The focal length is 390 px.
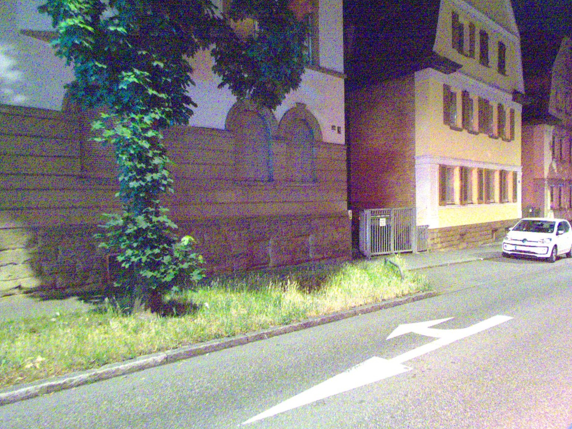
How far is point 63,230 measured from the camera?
21.9 ft

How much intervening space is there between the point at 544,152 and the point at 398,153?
13.3 m

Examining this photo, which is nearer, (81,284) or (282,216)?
(81,284)

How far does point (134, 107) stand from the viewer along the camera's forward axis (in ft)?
15.4

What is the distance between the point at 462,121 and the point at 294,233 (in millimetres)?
10263

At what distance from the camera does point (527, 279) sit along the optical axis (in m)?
9.35

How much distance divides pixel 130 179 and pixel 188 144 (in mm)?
3599

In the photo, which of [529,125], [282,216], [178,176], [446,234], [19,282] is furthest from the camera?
[529,125]

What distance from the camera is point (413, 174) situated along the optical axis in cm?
1517

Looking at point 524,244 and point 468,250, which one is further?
point 468,250

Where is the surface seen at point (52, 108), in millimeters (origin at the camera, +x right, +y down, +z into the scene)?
(-3959, -1719, 6572)

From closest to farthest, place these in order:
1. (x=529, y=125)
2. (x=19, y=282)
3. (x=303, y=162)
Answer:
1. (x=19, y=282)
2. (x=303, y=162)
3. (x=529, y=125)

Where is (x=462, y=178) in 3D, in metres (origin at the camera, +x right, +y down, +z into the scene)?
(7.31, -1.42, 16.10)

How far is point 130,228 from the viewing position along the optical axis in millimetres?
4692

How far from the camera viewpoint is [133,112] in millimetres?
4725

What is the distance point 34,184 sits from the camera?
643 centimetres

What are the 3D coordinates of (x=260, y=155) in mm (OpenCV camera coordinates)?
(-634, -1420, 9625)

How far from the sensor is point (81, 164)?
277 inches

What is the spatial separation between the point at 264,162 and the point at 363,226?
4.62 meters

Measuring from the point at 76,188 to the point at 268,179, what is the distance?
14.5ft

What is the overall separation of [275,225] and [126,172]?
5.39m

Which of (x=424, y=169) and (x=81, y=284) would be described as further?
(x=424, y=169)

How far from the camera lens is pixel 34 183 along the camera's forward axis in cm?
643
